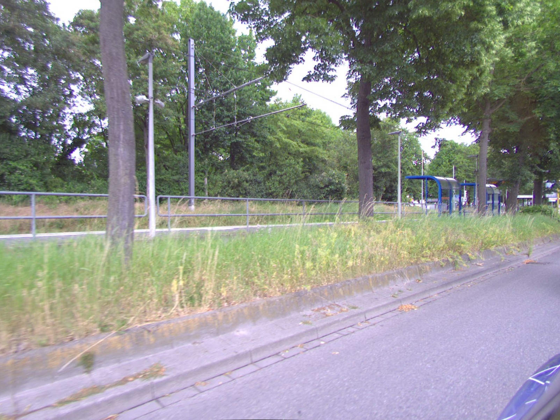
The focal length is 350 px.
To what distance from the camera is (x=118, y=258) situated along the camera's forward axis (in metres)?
4.29

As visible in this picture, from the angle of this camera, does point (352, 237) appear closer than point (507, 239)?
Yes

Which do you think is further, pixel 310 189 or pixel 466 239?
pixel 310 189

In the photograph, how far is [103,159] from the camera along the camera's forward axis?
22811 millimetres

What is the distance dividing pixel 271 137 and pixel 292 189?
5.58m

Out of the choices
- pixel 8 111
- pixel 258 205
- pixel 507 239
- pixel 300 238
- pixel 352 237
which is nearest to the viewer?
pixel 300 238

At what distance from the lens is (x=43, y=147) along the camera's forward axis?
1733 centimetres

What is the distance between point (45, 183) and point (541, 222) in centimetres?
2409

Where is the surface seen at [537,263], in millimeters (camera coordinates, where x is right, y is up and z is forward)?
(6987, -1393, 9867)

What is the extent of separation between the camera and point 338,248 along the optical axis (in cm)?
687

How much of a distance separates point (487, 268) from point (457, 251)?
1.14m

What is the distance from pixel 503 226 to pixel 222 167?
18399 millimetres

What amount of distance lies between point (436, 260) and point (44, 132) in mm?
18360

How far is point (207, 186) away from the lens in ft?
80.7

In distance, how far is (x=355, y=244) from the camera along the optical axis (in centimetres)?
661

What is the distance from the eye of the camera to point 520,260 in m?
10.1

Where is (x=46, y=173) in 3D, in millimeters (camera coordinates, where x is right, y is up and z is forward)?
(-12339, 1880, 17663)

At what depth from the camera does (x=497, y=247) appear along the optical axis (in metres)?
10.2

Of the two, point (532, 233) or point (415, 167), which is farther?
point (415, 167)

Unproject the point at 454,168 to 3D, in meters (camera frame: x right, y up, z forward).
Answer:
(27.95, 6.49, 57.35)

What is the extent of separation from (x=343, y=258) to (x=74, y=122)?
26826 millimetres

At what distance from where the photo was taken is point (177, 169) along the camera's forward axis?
23643 millimetres

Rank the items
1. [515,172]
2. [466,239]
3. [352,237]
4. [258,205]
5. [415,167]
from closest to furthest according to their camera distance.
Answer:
1. [352,237]
2. [466,239]
3. [515,172]
4. [258,205]
5. [415,167]
